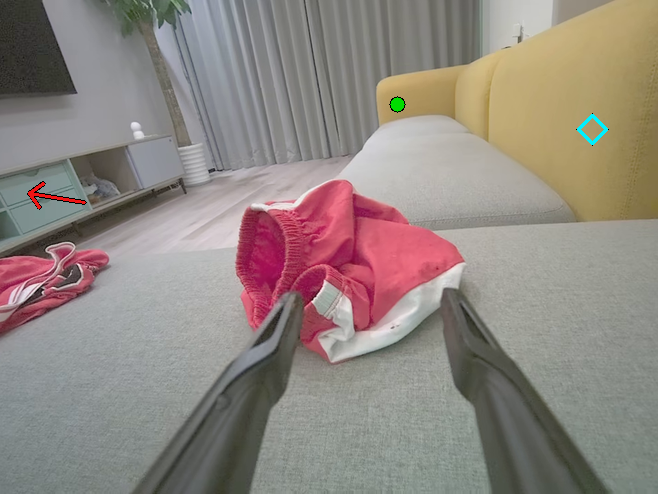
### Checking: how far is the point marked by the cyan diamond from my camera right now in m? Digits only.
0.57

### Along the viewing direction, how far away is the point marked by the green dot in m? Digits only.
2.74

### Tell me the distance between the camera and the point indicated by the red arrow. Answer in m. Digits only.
1.97

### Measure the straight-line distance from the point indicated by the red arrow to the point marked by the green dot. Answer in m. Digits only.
2.43

